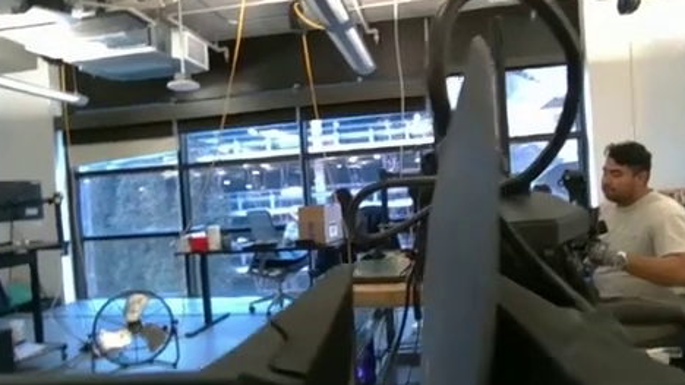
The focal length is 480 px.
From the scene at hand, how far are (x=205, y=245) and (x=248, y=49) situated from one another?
2104 mm

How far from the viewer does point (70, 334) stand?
4011mm

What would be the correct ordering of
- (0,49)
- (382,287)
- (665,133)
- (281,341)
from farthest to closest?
(0,49) → (665,133) → (382,287) → (281,341)

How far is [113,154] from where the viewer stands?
5350mm

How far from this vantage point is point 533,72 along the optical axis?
448.3cm

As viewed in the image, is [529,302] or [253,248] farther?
[253,248]

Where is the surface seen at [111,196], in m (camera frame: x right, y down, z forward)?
(-2.517, 0.052, 5.315)

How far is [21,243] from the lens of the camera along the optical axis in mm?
3787

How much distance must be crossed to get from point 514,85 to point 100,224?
4613 mm

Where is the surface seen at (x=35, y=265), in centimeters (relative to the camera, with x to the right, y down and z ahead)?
(-240.2, 57.8, 381.1)

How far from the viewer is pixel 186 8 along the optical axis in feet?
14.70

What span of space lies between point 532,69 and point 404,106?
4.152ft

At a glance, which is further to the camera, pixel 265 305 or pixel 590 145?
pixel 265 305

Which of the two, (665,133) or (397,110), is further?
(397,110)

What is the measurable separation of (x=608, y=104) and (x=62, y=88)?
5.55 meters

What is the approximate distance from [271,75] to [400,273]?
11.395 feet

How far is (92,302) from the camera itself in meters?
5.08

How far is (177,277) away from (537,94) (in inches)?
162.26

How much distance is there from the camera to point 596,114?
4.00 metres

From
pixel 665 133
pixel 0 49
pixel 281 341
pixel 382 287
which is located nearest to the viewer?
pixel 281 341

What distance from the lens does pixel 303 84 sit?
489.8cm

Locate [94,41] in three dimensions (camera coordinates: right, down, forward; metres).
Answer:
(-2.220, -1.352, 4.383)

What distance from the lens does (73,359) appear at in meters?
3.65
